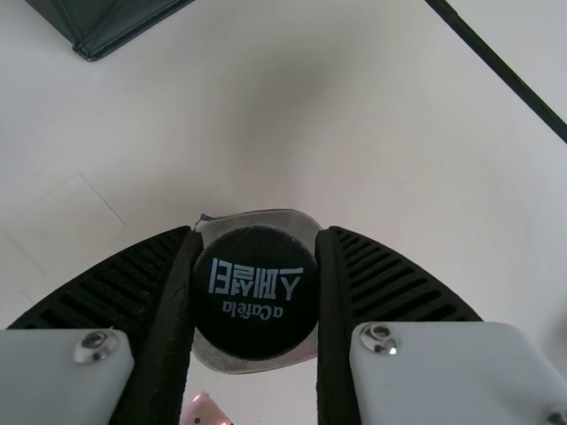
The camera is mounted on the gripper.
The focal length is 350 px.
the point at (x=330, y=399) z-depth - 6.4cm.
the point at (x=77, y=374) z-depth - 6.1cm.
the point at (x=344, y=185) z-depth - 27.6cm.
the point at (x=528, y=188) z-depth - 30.3cm.
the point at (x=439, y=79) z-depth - 30.8cm.
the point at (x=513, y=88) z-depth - 31.9cm.
